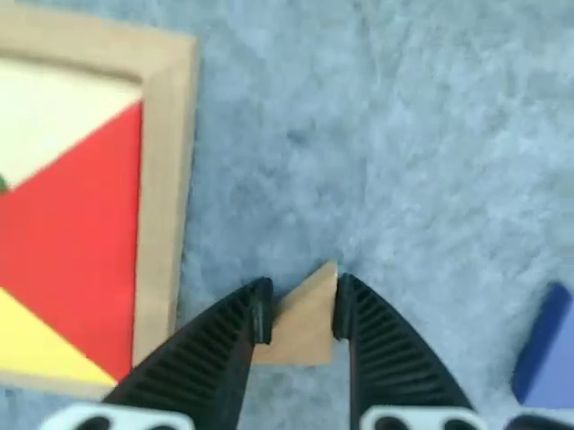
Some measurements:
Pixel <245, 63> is 0.000 m above the tabletop.
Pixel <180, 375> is 0.036 m above the tabletop.
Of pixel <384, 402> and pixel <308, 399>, pixel <308, 399> is lower.
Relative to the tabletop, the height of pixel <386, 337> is 0.024 m.
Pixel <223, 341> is 0.026 m above the tabletop.
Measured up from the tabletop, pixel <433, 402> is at 0.041 m.
